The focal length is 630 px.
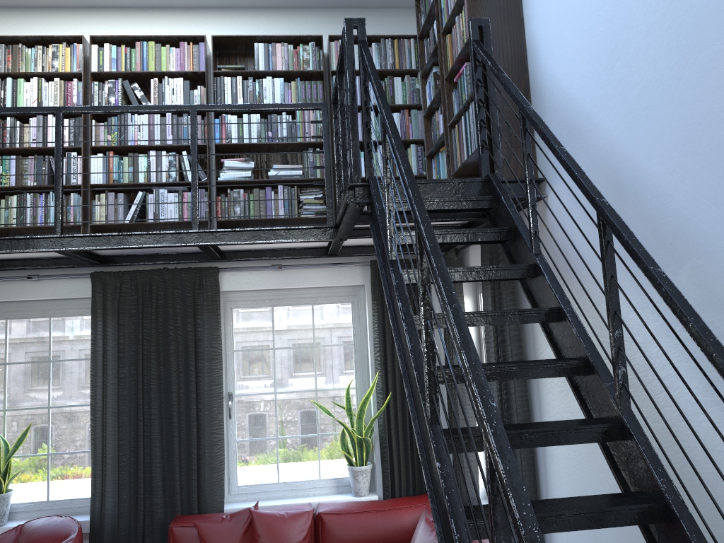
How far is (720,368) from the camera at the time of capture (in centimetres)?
137

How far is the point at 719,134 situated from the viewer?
5.86 feet

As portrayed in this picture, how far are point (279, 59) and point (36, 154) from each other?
1966mm

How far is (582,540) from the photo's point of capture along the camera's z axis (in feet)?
9.08

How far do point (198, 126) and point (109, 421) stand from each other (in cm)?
225

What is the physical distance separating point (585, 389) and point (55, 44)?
448 centimetres

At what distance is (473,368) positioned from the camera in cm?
132

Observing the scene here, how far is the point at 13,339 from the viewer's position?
4.77 meters

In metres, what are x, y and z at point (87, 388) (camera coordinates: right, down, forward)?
(-2.09, 1.08, 4.77)

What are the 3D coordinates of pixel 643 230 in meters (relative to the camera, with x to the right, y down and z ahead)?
(0.98, -0.05, 2.19)

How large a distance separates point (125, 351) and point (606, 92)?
3.71 m

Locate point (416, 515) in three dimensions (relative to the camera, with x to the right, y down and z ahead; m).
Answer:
(0.38, 1.87, 4.36)

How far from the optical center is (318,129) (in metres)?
4.82

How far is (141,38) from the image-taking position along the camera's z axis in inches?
188

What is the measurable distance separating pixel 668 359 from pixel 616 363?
0.80 ft

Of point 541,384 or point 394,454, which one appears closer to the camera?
point 541,384

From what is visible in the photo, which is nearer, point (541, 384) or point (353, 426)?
point (541, 384)

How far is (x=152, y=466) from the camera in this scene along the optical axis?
448 cm

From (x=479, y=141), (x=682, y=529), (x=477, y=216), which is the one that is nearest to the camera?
(x=682, y=529)

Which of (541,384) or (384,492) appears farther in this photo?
(384,492)

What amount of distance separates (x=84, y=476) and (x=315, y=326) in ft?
6.70

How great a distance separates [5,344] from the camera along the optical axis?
4.74 m

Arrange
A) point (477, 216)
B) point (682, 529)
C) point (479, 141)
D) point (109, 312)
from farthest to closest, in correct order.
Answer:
point (109, 312)
point (477, 216)
point (479, 141)
point (682, 529)
